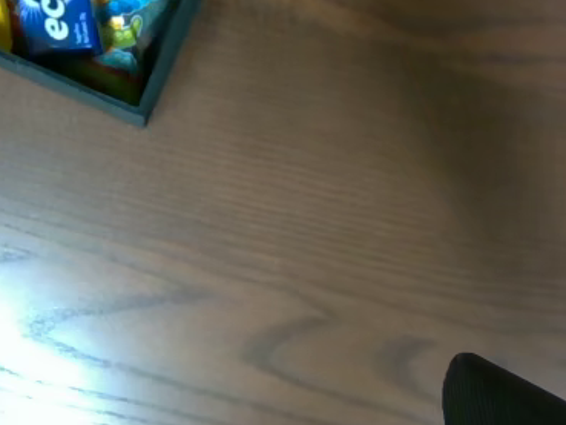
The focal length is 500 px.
the spot at pixel (106, 307)/the spot at pixel (471, 260) closer to camera: The spot at pixel (106, 307).
the spot at pixel (227, 48) to the spot at pixel (483, 292) dist: 24 centimeters.
the spot at pixel (227, 48) distance from viewpoint: 31 centimeters.
measured depth of the spot at pixel (224, 183): 31 centimeters.
